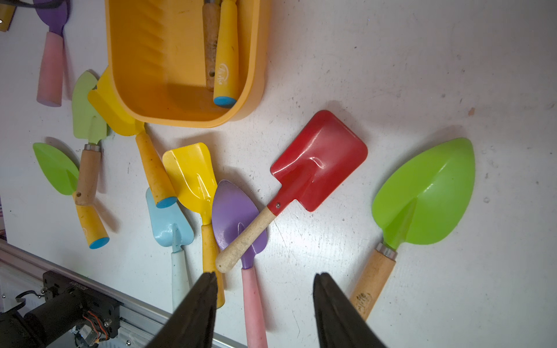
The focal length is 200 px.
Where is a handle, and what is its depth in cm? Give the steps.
Location: (49, 92)
Opposite edges: (48, 105), (53, 33)
Apparent size = sqrt((53 - 48)**2 + (105 - 33)**2) = 72 px
Physical size ~ 10.5 cm
Depth = focal length * physical size / apparent size = 200 * 10.5 / 72 = 29.2 cm
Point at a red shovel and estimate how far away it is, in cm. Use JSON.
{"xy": [325, 152], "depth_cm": 20.7}
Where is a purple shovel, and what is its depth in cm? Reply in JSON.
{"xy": [235, 209], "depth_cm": 24.5}
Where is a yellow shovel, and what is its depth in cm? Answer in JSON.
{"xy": [188, 166], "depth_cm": 25.7}
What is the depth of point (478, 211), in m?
0.186
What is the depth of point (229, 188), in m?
0.239
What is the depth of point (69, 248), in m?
0.377
